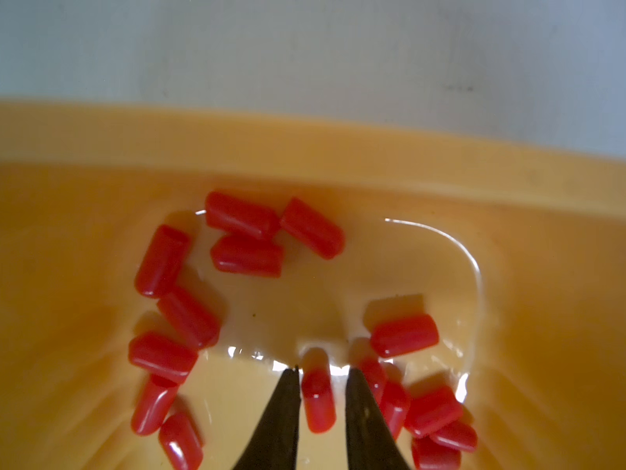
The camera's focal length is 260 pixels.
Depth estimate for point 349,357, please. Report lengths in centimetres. ~10.5 cm
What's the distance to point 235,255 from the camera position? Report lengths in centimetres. ~8.9 cm
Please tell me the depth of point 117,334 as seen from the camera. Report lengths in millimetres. ~98 mm
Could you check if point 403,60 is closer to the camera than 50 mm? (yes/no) no
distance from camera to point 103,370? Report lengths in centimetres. ~9.6 cm
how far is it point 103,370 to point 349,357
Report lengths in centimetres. ~8.9 cm
